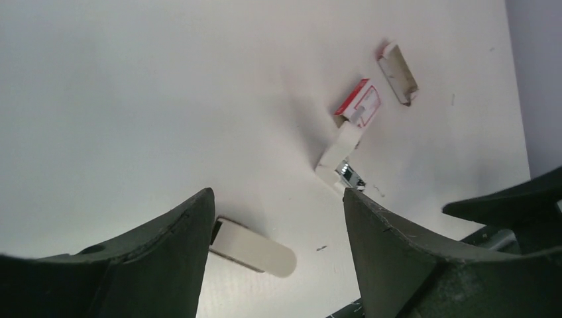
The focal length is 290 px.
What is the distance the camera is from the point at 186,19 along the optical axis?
0.729ft

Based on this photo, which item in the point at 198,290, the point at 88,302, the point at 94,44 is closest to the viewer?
the point at 88,302

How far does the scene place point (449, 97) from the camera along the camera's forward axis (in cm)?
44.9

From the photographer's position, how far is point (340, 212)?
29.8 centimetres

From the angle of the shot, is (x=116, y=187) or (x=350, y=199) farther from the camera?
(x=116, y=187)

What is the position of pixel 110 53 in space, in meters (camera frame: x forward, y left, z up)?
(0.191, 0.117, 0.073)

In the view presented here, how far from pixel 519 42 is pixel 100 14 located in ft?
2.70

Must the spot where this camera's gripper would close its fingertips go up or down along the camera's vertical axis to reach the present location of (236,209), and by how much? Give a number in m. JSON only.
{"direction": "down", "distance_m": 0.022}

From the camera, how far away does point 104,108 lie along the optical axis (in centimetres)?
18.6

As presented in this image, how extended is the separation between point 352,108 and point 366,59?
0.274ft

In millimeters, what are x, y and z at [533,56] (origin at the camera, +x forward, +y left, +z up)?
(632, -558, 234)

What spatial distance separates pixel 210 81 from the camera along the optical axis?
0.753ft

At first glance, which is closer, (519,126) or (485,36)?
(485,36)

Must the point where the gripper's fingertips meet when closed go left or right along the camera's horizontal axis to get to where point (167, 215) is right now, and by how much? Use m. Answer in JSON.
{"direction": "left", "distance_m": 0.040}

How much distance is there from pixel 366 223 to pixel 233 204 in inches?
5.69

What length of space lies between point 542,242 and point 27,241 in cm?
39.6

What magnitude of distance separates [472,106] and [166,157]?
1.666 ft

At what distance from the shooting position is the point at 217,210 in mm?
225

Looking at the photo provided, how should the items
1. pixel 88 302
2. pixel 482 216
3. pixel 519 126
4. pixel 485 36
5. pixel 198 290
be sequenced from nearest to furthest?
1. pixel 88 302
2. pixel 198 290
3. pixel 482 216
4. pixel 485 36
5. pixel 519 126

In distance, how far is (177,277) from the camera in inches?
3.68

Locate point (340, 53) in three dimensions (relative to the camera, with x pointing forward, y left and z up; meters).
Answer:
(0.316, -0.063, 0.120)

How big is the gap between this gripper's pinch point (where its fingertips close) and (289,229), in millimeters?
120

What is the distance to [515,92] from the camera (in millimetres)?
617

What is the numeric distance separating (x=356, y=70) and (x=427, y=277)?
0.989 ft

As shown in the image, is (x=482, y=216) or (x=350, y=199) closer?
(x=350, y=199)

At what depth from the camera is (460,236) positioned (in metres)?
0.44

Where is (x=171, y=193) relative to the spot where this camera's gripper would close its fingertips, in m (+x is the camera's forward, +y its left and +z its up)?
(0.057, 0.079, -0.006)
